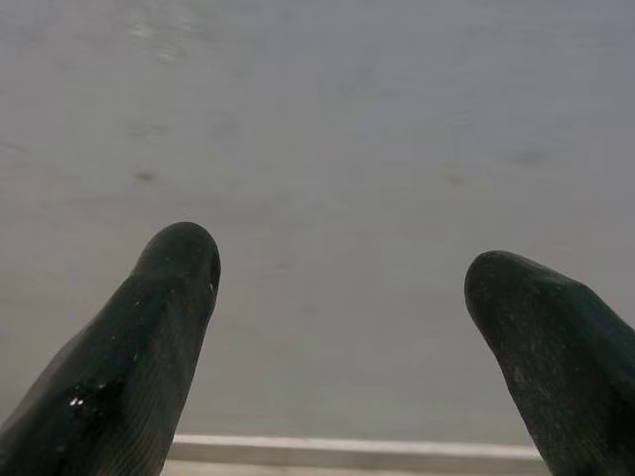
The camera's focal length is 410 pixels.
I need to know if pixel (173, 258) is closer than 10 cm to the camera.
yes
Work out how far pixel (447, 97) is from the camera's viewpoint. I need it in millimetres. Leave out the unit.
385
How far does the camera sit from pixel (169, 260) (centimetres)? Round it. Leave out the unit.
8
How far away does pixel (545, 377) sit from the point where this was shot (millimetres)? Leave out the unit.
72
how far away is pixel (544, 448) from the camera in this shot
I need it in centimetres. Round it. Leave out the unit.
7
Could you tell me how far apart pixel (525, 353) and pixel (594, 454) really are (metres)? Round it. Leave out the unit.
0.02
